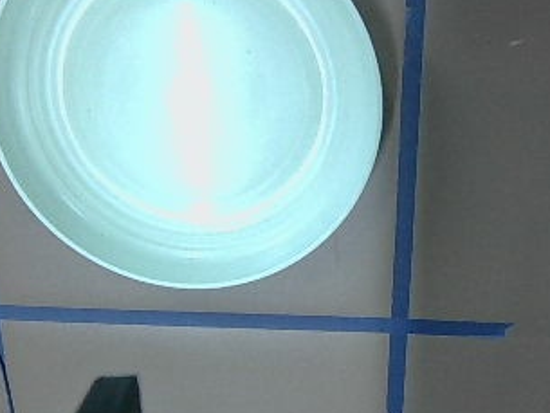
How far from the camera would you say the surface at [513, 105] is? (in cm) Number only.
42.3
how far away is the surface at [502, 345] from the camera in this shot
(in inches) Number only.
18.7
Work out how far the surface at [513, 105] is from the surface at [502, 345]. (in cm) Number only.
14.1
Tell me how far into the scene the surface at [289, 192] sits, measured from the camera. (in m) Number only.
0.442
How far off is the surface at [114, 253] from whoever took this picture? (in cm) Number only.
45.3
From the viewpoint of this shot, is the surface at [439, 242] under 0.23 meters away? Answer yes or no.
no
